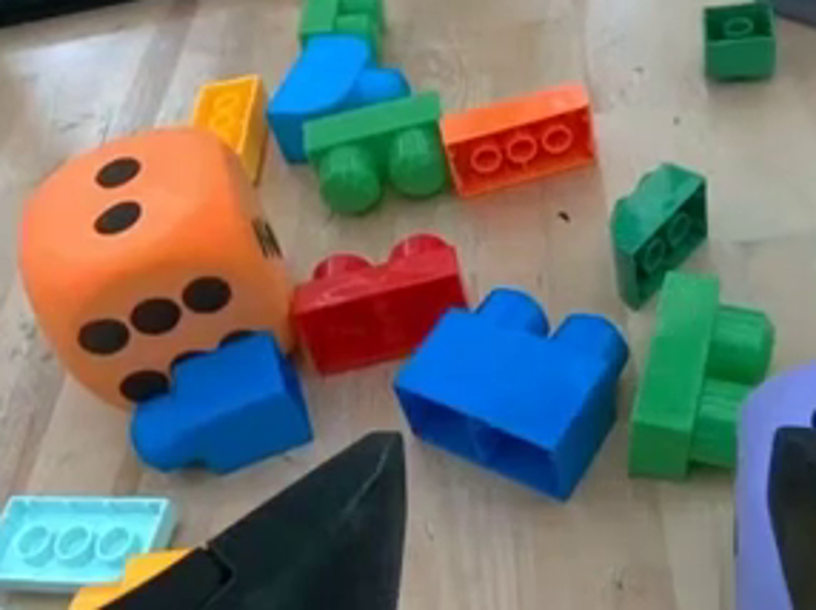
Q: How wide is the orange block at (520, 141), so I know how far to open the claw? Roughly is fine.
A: 4 cm
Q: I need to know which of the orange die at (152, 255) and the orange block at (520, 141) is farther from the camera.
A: the orange block
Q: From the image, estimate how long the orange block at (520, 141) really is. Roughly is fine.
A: 6 cm
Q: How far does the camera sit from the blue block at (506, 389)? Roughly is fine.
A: 30 cm
